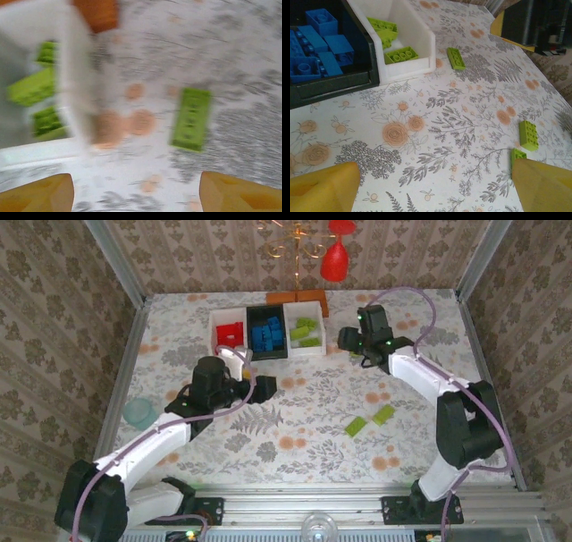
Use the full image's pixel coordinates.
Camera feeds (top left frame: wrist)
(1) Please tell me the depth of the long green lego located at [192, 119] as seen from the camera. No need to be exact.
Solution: approx. 216 mm
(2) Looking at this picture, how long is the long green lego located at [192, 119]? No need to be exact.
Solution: approx. 65 mm
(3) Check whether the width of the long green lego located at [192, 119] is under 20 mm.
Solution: no
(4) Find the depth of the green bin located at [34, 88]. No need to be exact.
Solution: approx. 252 mm
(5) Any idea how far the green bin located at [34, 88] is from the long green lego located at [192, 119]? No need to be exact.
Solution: approx. 186 mm
